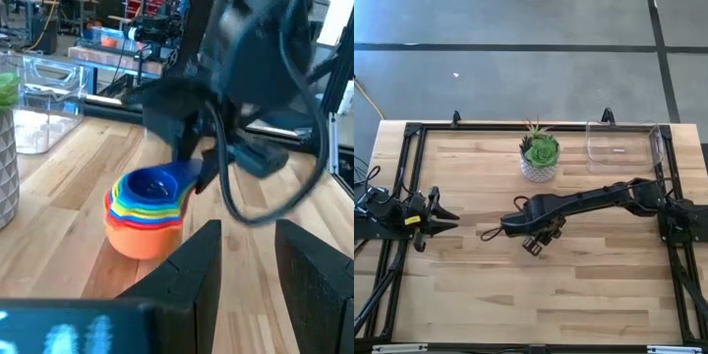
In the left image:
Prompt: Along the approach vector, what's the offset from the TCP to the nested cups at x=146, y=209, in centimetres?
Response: approximately 17.4 cm

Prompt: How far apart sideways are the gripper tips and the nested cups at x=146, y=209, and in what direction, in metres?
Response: 0.083 m to the left

